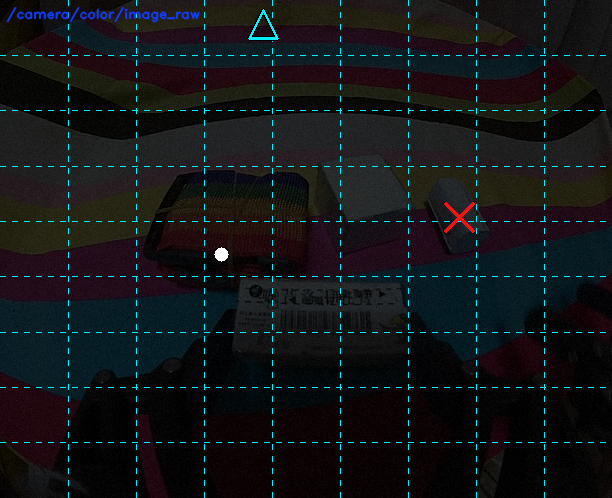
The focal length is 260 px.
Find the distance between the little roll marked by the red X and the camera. ~5.5 inches.
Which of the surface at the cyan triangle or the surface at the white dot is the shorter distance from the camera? The surface at the white dot.
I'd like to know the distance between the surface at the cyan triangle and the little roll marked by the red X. ~16.3 inches.
